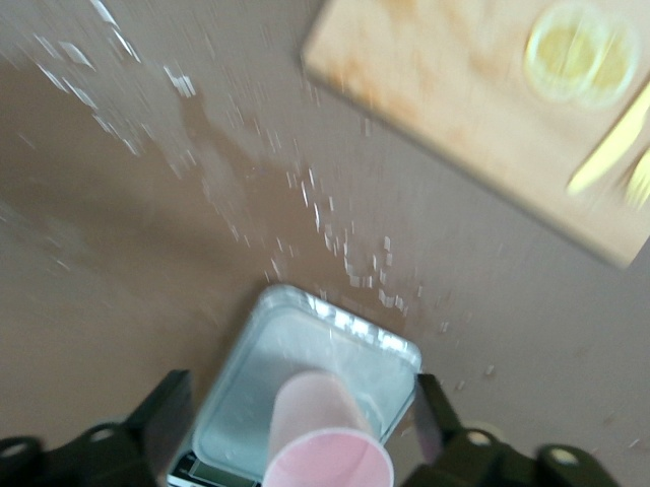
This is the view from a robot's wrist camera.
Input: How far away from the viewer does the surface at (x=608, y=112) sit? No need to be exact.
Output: 309 millimeters.
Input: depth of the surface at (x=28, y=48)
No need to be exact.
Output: 257 millimeters.
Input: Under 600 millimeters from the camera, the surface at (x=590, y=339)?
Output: Yes.
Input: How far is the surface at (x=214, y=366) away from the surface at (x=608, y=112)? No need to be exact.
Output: 378 millimeters.
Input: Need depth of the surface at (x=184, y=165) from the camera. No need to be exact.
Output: 287 millimeters.
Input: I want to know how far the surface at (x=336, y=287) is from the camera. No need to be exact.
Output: 325 millimeters.
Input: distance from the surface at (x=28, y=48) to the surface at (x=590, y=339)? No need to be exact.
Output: 511 millimeters.
